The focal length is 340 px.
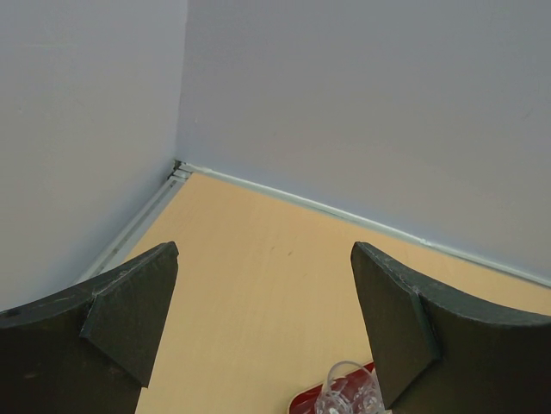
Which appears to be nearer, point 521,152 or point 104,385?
point 104,385

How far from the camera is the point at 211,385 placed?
16.13 inches

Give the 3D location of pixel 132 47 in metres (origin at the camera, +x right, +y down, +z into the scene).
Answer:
(-0.205, -0.230, 0.469)

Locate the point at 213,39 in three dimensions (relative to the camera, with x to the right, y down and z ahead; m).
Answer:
(-0.119, -0.318, 0.617)

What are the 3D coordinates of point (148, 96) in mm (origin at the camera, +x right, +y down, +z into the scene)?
(-217, -194, 561)

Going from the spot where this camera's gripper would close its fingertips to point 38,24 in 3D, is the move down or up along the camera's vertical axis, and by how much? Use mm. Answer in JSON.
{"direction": "up", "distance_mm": 190}

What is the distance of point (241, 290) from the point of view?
53.3 cm

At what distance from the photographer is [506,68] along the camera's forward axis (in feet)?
1.827

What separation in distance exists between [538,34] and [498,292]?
0.482 metres

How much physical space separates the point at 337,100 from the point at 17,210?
52.7cm

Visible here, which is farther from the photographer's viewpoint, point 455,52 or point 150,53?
point 455,52

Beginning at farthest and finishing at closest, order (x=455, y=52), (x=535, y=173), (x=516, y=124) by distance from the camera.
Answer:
1. (x=535, y=173)
2. (x=516, y=124)
3. (x=455, y=52)

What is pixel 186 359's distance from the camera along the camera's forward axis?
0.427 m

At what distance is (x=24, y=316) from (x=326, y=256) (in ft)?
1.956

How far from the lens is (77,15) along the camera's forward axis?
0.353 metres

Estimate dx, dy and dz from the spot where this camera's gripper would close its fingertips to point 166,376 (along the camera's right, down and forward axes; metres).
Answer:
(-0.129, 0.182, 0.255)

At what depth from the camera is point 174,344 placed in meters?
0.438

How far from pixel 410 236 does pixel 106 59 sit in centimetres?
67.8

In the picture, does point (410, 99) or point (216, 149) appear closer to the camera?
point (410, 99)

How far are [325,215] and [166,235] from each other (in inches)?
13.55

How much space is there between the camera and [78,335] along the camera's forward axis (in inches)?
3.05

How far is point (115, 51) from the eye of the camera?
1.426 ft

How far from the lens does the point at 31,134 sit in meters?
0.343

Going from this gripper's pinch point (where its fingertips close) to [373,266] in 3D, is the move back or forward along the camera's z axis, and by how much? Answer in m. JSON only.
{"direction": "back", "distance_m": 0.028}

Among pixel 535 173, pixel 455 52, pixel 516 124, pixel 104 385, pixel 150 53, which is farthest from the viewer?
pixel 535 173

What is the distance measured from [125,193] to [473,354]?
2.010 feet

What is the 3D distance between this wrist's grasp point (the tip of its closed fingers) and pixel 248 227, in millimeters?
507
